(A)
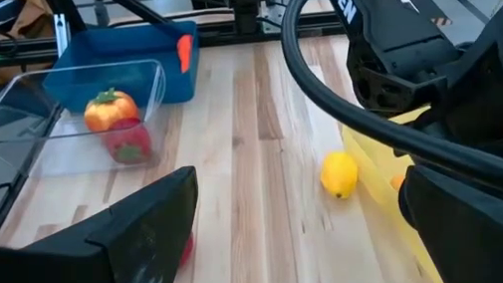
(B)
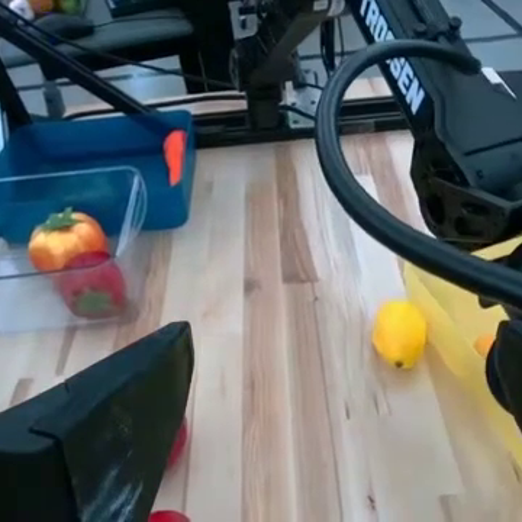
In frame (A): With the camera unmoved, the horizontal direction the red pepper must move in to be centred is right.
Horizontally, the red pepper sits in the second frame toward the left.
